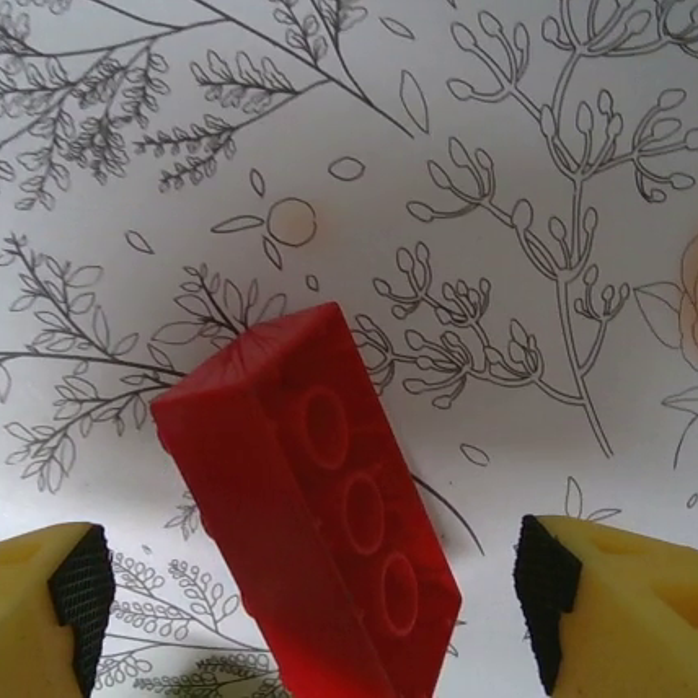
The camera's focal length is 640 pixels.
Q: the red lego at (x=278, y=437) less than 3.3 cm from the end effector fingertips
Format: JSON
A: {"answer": true}
